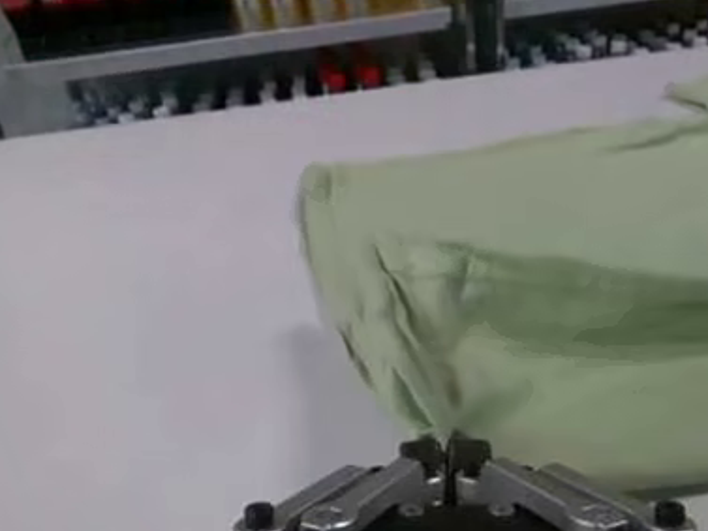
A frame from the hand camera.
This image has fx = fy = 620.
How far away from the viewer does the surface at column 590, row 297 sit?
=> ~32.7 cm
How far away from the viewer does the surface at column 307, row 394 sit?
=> ~30.8 cm
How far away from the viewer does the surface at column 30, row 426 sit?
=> ~31.7 cm
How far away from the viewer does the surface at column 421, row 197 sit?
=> ~44.8 cm
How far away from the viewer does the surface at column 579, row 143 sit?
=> ~48.5 cm
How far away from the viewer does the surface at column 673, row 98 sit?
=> ~55.6 cm
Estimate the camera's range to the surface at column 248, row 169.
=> ~53.2 cm
